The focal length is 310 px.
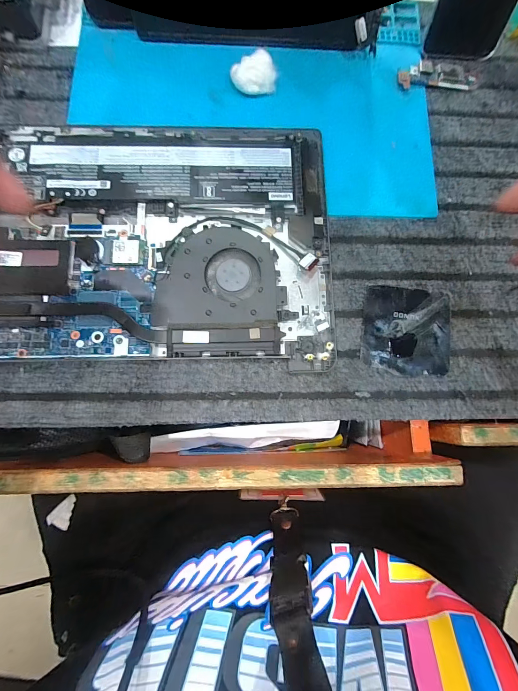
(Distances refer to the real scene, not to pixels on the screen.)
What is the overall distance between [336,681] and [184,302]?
0.289 meters

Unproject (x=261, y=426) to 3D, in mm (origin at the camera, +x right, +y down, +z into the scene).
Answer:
(3, 82, 313)

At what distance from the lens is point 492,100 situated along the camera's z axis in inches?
12.56

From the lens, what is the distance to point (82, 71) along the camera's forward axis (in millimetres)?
299

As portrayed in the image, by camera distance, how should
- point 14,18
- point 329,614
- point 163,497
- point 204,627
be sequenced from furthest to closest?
1. point 163,497
2. point 14,18
3. point 329,614
4. point 204,627

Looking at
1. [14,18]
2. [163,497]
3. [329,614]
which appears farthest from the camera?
[163,497]

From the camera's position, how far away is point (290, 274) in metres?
0.272

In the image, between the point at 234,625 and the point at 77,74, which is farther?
the point at 77,74

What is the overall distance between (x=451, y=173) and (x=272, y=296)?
0.725 ft

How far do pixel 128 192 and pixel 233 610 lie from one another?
34.9 cm

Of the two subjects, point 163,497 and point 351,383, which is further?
point 163,497

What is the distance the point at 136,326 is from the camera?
10.02 inches

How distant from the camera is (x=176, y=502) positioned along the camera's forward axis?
0.406 meters

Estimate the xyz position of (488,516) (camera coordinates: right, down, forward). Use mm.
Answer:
(307, 229, 414)

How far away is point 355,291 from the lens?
277mm

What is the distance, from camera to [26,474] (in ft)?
0.797

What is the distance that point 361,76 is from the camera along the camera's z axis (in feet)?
1.028

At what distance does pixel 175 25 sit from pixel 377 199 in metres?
0.264

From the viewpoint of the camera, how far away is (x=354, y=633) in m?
0.233

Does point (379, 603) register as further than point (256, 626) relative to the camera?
Yes

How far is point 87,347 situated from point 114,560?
0.932 ft

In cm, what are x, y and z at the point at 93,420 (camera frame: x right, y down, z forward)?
(-13.4, 6.0, 24.9)

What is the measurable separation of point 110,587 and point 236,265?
390mm
